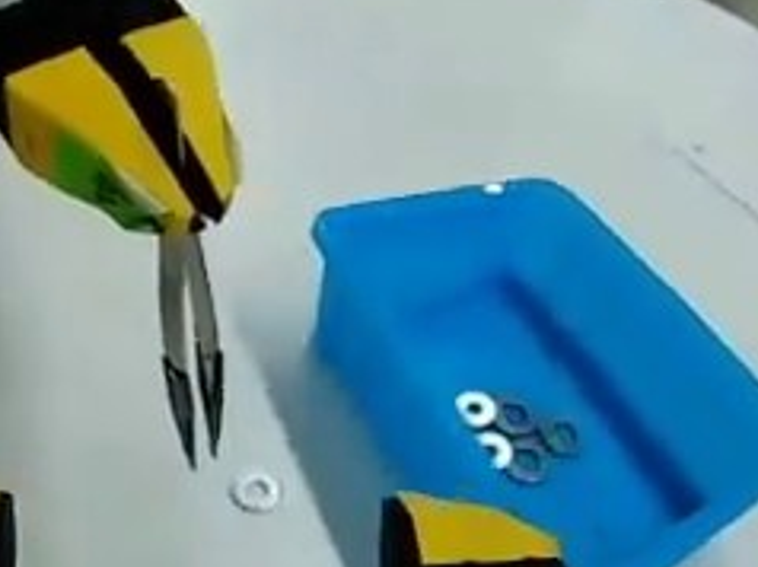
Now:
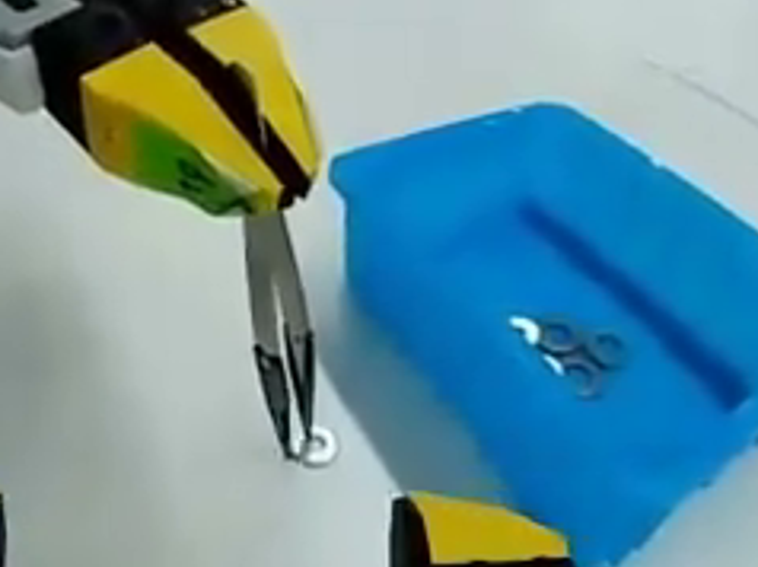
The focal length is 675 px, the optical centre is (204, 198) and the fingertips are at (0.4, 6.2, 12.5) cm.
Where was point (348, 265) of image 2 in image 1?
[318, 324]
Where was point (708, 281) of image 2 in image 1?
[670, 384]
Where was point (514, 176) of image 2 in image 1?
[496, 252]
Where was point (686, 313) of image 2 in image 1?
[645, 413]
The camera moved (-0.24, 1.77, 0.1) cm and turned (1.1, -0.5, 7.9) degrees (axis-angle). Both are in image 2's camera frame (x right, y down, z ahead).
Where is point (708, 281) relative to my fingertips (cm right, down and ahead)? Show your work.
In image 1: (670, 384)
Lens distortion: too large to triangulate
Depth ≈ 19.5 cm
Right of the camera ≈ 18.4 cm
Down from the camera ≈ 3.0 cm
From the fingertips = (right, down, depth) - fingertips = (18.4, 3.0, 19.5) - (0.4, 6.2, 12.5) = (18.0, -3.2, 7.0) cm
Between the fingers? no
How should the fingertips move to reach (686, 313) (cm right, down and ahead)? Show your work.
In image 1: (645, 413)
Lens distortion: too large to triangulate
Depth ≈ 20.6 cm
Right of the camera ≈ 18.3 cm
Down from the camera ≈ 4.4 cm
From the fingertips = (right, down, depth) - fingertips = (18.3, 4.4, 20.6) - (0.4, 6.2, 12.5) = (17.9, -1.8, 8.1) cm
Between the fingers? no
